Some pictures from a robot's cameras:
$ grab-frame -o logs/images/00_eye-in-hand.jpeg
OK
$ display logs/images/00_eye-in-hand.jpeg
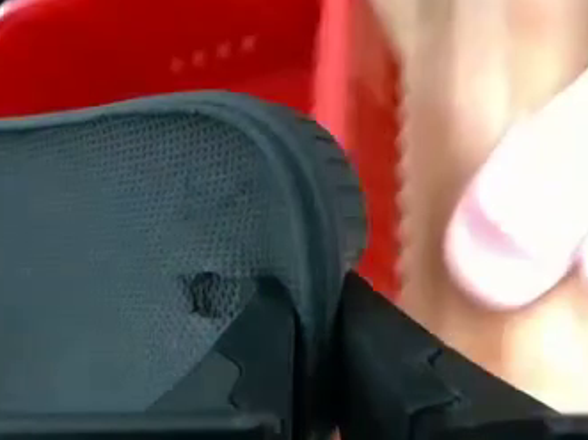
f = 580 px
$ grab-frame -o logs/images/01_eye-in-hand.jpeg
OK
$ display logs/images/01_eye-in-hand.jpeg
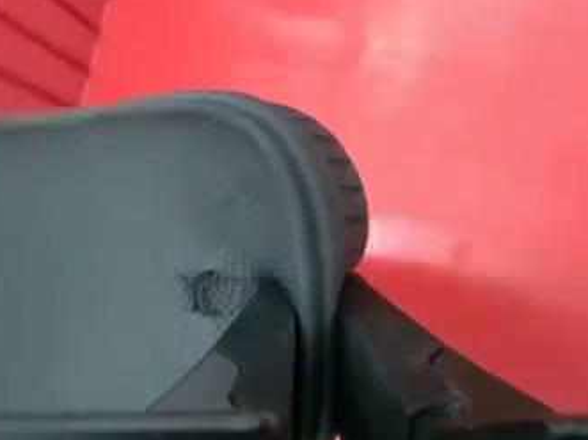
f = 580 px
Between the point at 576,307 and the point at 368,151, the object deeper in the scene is the point at 368,151.
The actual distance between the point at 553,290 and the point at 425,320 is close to 0.07m.
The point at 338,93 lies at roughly 0.36m from the camera.
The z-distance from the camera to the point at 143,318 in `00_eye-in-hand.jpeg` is 0.12m.
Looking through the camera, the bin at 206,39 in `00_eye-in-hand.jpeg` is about 0.63m away.
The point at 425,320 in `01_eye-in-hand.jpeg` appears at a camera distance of 0.33m.
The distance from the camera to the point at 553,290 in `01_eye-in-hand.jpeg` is 0.31m.
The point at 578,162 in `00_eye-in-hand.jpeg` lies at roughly 0.41m from the camera.
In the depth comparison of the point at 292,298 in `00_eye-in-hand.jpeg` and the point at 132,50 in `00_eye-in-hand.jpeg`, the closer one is the point at 292,298 in `00_eye-in-hand.jpeg`.
